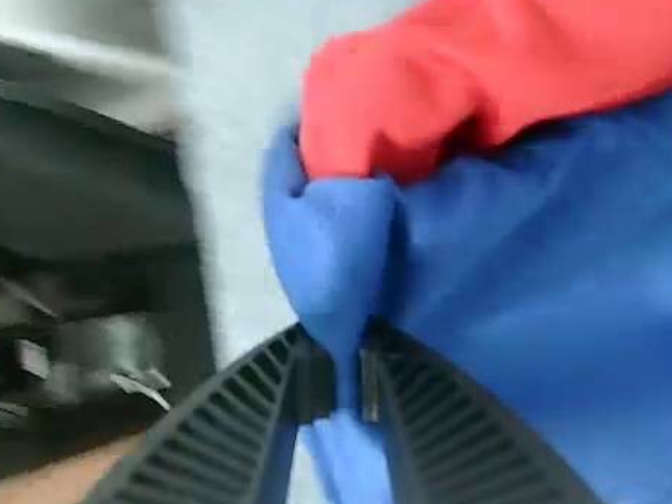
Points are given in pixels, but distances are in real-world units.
spatial distance the spot at pixel (473, 364) to the spot at pixel (193, 429): 6.2 cm
the bunched blue shirt at (574, 294) z distance from camera: 14.2 cm
the spot at pixel (336, 398) depth estimate: 12.9 cm
camera-to-spot at pixel (243, 335) distance: 37.9 cm
nearest pick (the spot at pixel (538, 372), the spot at pixel (494, 464)): the spot at pixel (494, 464)
